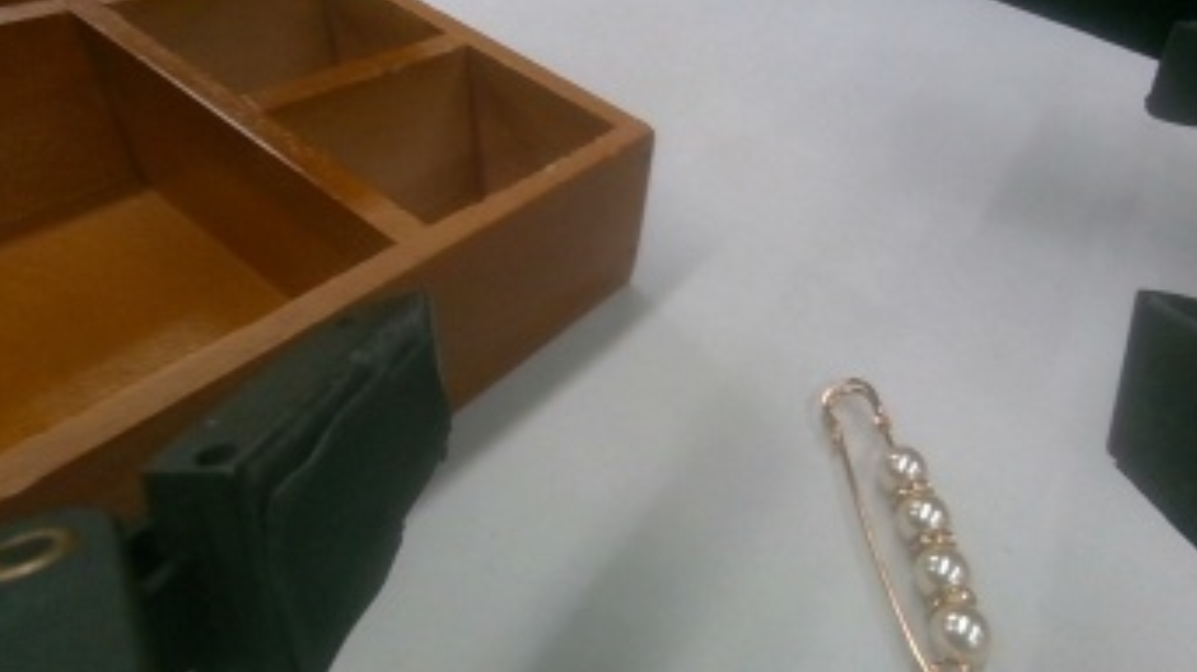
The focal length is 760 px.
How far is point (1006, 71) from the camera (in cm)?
37.0
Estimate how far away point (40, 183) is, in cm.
18.9
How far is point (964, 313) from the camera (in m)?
0.234
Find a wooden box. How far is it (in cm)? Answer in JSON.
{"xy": [264, 152], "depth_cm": 15.5}
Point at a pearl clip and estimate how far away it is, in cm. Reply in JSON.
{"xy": [925, 523], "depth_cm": 17.0}
